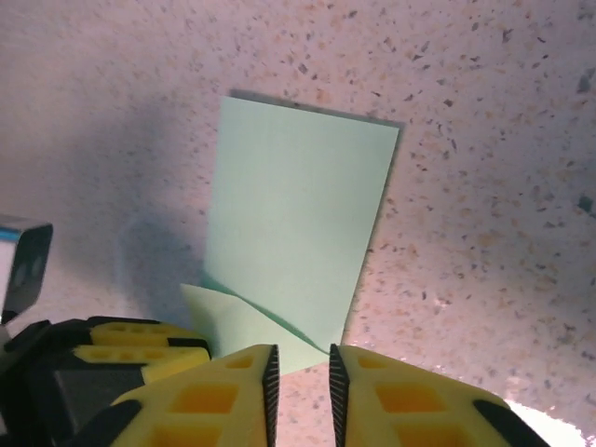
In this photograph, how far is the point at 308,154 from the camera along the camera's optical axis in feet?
0.51

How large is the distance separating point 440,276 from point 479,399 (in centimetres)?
6.5

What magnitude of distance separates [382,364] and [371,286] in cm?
6.5

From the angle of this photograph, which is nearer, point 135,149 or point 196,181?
point 196,181

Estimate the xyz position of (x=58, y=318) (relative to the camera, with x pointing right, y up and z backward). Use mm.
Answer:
(-265, -100, -396)

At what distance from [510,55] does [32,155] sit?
0.48m

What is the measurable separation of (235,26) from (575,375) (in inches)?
7.61

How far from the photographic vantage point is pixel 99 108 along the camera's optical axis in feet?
0.94

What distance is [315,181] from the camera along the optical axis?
0.15 m

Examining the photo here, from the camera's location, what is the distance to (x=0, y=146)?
0.50 m

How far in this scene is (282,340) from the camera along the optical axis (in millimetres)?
175

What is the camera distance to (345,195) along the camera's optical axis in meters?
0.14

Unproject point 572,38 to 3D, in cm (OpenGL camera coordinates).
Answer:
(7.2, 5.0, -9.6)

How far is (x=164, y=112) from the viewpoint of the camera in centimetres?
22.5

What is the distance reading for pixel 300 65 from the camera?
15.4 centimetres

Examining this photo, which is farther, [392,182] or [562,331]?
[392,182]

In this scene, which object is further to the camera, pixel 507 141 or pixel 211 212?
pixel 211 212

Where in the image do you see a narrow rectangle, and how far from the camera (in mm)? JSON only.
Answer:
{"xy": [298, 214], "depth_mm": 162}
